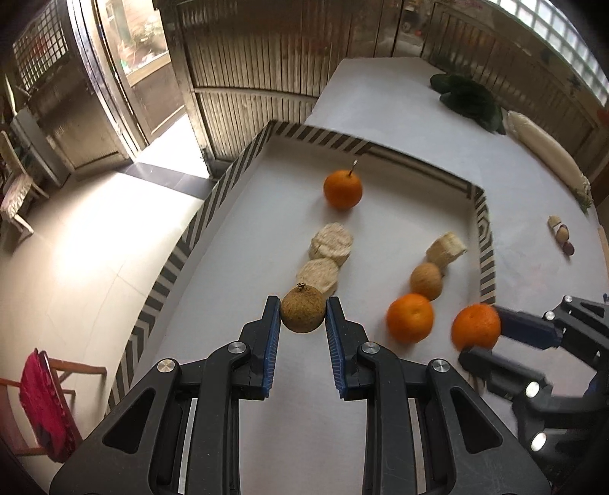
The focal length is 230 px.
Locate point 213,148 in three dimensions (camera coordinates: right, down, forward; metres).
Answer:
(-0.454, -0.515, 1.073)

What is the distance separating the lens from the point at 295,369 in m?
0.139

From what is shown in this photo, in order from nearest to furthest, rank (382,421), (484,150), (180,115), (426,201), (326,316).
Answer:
1. (382,421)
2. (326,316)
3. (426,201)
4. (484,150)
5. (180,115)

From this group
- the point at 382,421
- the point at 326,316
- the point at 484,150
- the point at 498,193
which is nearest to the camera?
the point at 382,421

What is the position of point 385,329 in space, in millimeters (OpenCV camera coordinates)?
(59, 57, 151)

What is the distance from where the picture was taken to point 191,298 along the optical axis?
0.157m

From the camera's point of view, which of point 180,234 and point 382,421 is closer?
point 382,421

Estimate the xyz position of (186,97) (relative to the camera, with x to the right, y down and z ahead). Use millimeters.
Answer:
(-507, -665, 784)

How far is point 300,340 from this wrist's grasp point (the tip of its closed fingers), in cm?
3.2

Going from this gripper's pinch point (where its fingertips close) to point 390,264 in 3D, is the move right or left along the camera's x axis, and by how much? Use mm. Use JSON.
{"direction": "right", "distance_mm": 69}

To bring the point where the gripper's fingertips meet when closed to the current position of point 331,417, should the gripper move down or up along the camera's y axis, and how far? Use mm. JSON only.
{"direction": "down", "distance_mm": 76}

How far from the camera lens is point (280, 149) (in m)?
0.219

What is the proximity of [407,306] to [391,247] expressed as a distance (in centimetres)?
6.0

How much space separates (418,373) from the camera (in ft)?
0.223

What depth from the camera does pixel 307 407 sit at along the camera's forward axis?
0.418 ft

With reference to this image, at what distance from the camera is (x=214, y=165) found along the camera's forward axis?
1.167 metres

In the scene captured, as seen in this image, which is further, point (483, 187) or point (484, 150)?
point (484, 150)

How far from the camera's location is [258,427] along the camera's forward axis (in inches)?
4.72

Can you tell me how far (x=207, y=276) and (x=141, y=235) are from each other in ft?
4.007

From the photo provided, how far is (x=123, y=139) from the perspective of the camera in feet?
3.807

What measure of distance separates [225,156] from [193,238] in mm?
1098

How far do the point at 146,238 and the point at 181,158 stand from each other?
0.611 meters

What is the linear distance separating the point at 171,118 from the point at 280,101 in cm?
140.6

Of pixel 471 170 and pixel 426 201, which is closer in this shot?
pixel 426 201

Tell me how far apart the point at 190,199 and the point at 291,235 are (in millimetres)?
1205

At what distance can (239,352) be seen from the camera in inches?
2.98

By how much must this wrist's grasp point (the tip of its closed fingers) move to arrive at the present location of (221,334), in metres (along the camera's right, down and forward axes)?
(-0.055, 0.024, 0.017)
